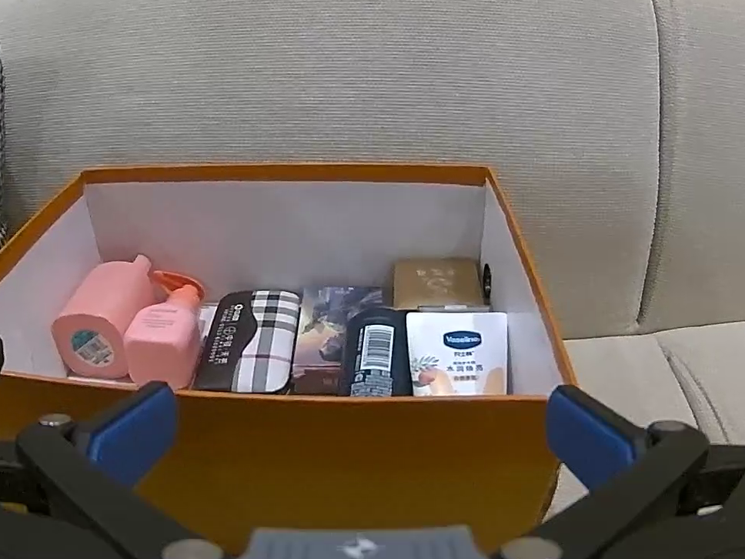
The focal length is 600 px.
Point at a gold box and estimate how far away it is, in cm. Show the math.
Pixel: (435, 281)
Endpoints: (391, 284), (481, 282)
Size in pixels = √((481 − 391)² + (284 − 282)²) = 90 px
True size ≈ 5.7 cm
Distance from the camera = focal length × true size ÷ size in pixels = 600 × 5.7 ÷ 90 = 38.0 cm
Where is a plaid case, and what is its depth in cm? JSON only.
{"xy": [258, 347], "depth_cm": 36.1}
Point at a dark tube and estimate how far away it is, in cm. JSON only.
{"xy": [378, 349], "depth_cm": 31.8}
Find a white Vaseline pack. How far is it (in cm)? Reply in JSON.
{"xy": [456, 353], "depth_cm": 31.1}
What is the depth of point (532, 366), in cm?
25.4
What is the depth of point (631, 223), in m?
0.41
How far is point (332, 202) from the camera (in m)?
0.39
